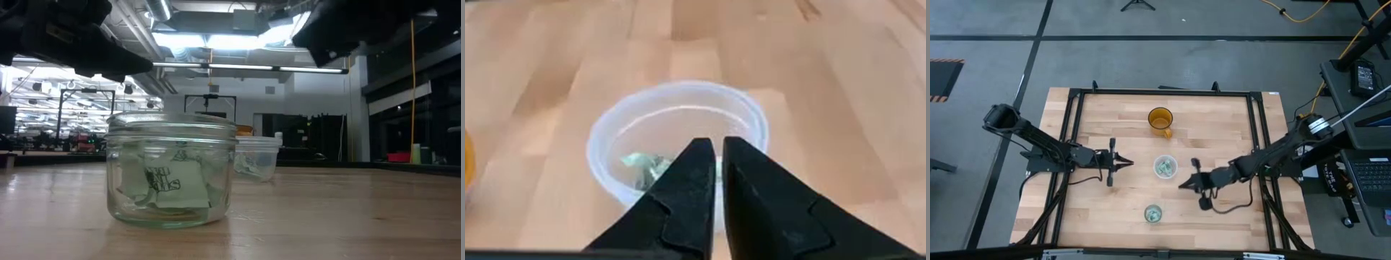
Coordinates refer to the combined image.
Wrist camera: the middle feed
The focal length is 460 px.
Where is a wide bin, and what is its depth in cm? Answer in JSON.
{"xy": [679, 125], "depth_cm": 31.9}
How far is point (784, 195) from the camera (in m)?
0.074
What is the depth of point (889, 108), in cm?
34.8
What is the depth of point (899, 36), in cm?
43.4
